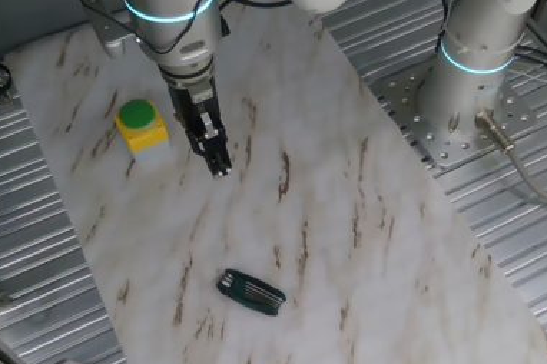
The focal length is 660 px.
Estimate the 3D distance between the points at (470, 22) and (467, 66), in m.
0.09
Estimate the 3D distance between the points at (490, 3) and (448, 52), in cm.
13.5
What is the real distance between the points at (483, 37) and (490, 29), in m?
0.02
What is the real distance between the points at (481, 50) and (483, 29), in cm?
4.4
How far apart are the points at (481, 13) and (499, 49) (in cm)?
8.0
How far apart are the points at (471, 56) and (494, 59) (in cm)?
3.8
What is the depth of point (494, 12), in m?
0.98
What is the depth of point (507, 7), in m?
0.97
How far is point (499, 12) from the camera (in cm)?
97.6
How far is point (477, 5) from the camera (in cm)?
98.7
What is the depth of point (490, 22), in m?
1.00
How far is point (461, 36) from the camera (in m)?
1.05
